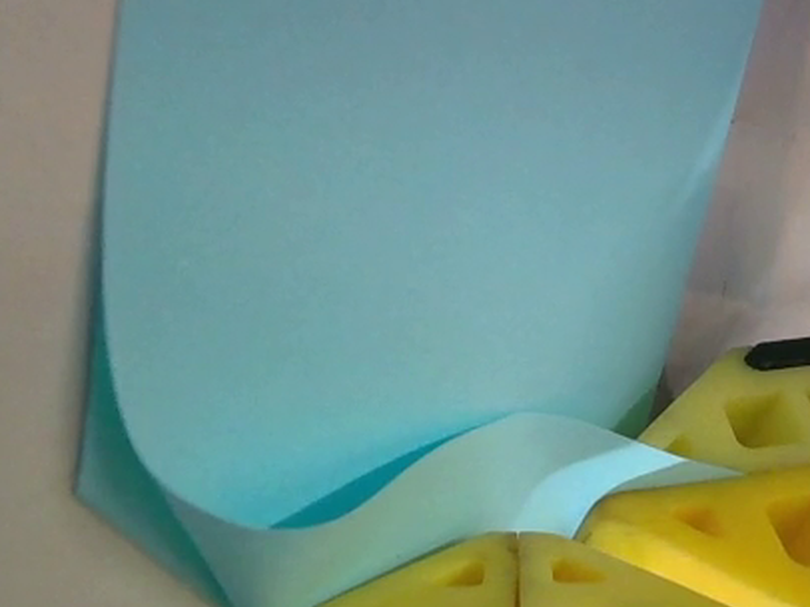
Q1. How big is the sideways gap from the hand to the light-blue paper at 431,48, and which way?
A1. 0.8 cm left

